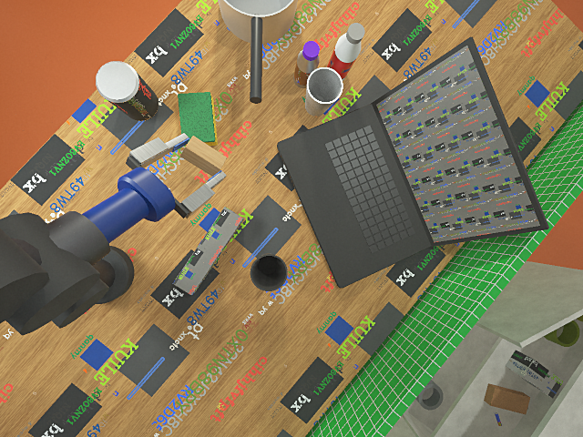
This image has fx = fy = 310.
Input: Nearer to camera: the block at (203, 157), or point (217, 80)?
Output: block at (203, 157)
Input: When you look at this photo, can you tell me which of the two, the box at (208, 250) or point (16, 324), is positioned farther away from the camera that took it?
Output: box at (208, 250)
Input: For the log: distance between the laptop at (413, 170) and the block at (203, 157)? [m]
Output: 0.438
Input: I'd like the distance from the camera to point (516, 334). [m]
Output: 0.810
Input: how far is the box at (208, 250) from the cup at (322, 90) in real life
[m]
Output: 0.415
